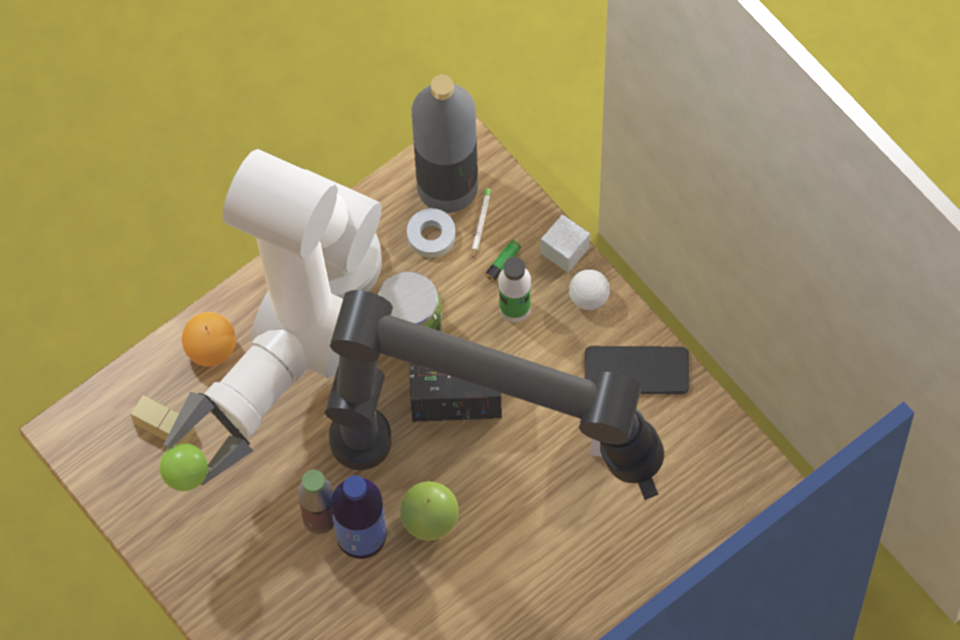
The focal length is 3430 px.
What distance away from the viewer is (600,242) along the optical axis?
18.917 ft

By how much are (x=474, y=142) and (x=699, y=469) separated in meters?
0.547

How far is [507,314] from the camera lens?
4.794 metres

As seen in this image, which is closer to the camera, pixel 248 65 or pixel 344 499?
pixel 344 499

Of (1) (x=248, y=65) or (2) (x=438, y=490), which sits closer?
(2) (x=438, y=490)

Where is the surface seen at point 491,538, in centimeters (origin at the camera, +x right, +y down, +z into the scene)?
(1.6, 29.8, 468.4)

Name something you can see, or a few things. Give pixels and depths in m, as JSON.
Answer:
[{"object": "battery", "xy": [501, 259], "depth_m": 4.831}, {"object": "bottle", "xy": [316, 502], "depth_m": 4.590}]

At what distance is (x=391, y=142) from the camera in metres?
5.846

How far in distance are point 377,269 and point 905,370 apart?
2.577 ft

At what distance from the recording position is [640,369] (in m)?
4.772

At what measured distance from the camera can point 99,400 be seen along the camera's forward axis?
477.4 cm

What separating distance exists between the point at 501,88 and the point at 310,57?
33.5cm

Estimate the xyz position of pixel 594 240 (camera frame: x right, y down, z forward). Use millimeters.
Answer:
(192, -134, 5767)

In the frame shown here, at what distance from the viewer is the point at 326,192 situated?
14.510ft

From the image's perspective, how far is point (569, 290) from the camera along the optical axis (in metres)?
4.795

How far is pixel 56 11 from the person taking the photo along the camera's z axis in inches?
234.54

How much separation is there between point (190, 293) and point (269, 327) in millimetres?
1166
